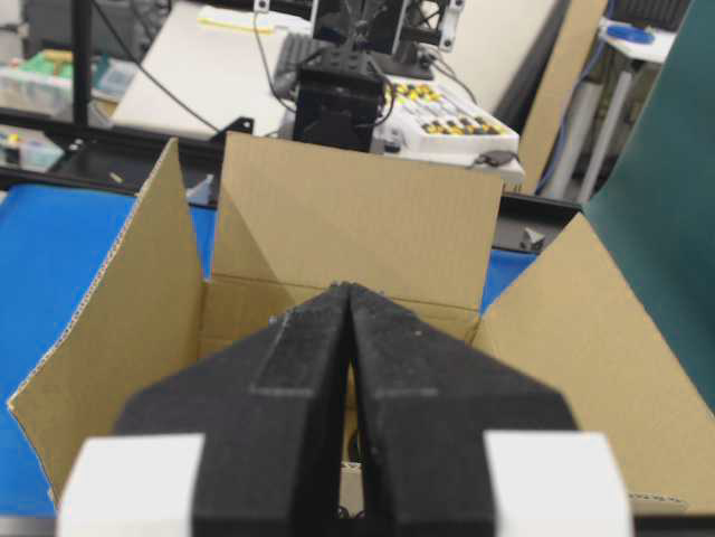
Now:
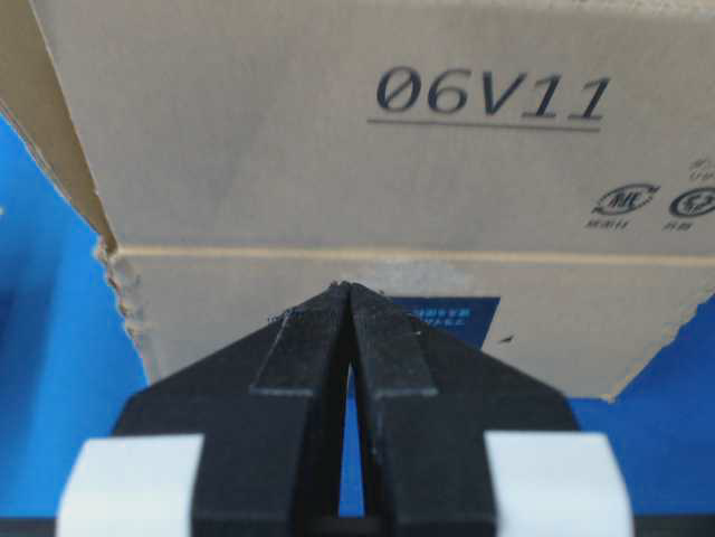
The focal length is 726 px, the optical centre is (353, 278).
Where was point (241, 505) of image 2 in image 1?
on the gripper
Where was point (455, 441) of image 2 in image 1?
on the gripper
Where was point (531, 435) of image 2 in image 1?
on the gripper
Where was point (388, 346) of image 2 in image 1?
on the gripper
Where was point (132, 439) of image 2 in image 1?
on the gripper
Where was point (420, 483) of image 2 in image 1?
on the gripper
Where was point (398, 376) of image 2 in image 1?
on the gripper
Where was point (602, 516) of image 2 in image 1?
on the gripper
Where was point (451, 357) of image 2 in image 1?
on the gripper
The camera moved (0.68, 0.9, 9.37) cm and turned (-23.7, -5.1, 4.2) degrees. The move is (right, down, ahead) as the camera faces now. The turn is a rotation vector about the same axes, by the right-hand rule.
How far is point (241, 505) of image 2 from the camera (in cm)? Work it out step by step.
Match in image 1: it moves with the camera, so can't triangulate
Depth ≈ 7.7 cm
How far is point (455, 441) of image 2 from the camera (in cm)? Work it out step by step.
Match in image 1: it moves with the camera, so can't triangulate
Depth ≈ 8.4 cm
